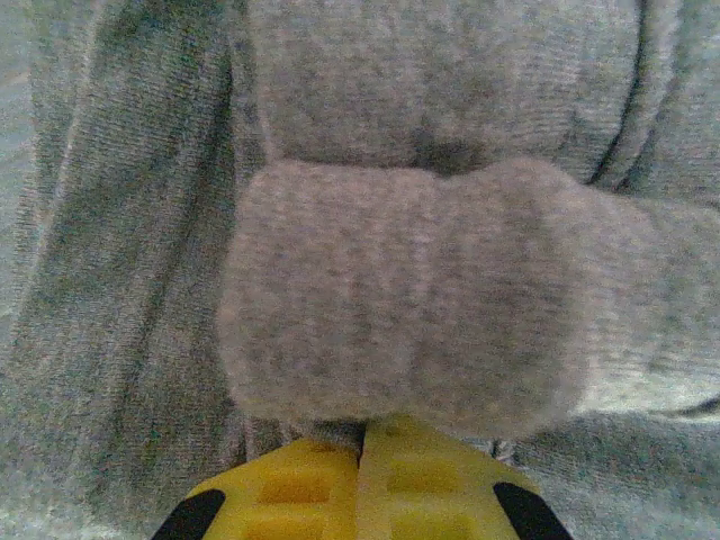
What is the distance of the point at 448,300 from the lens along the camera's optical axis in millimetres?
64

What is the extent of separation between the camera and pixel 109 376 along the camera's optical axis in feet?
0.30

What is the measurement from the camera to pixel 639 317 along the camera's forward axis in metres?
0.06

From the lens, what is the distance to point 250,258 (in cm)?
6.7

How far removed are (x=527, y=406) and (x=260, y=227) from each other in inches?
1.86

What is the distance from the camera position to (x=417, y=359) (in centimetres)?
6.5

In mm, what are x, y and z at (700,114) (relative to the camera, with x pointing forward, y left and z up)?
(90, -71, 32)

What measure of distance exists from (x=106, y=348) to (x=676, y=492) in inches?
5.10

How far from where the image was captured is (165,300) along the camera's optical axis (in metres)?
0.09

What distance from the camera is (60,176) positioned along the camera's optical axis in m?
0.08

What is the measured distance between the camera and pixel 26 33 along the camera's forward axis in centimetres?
7.9

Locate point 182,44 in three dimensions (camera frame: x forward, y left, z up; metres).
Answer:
(0.083, 0.032, 0.043)

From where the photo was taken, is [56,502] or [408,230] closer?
[408,230]

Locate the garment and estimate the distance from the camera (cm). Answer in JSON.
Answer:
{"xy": [404, 304], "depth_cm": 6.4}

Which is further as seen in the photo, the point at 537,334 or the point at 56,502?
the point at 56,502

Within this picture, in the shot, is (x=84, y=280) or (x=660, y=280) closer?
(x=660, y=280)
